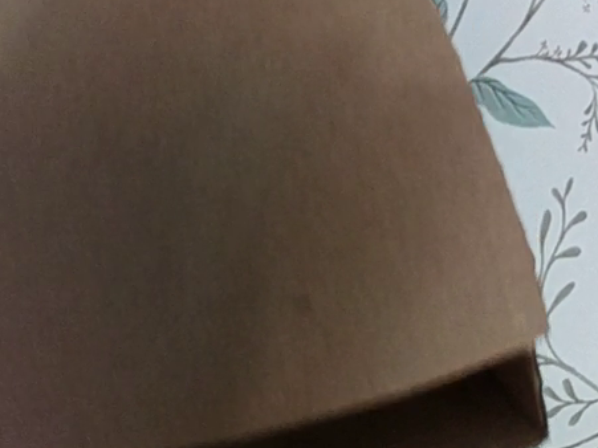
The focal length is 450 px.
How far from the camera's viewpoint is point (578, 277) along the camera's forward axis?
11.2 centimetres

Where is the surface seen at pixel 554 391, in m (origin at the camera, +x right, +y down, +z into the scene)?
(0.074, 0.050, 0.111)

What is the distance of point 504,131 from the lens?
116mm

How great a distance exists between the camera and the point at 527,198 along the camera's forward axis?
115 millimetres

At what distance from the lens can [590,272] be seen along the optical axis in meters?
0.11

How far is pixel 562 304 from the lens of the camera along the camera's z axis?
112 mm

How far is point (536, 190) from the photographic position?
0.12 metres

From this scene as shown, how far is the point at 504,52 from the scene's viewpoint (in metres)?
0.12

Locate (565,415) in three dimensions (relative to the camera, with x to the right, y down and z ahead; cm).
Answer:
(7.8, 5.8, 11.0)

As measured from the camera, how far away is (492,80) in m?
0.12

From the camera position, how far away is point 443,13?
119 millimetres
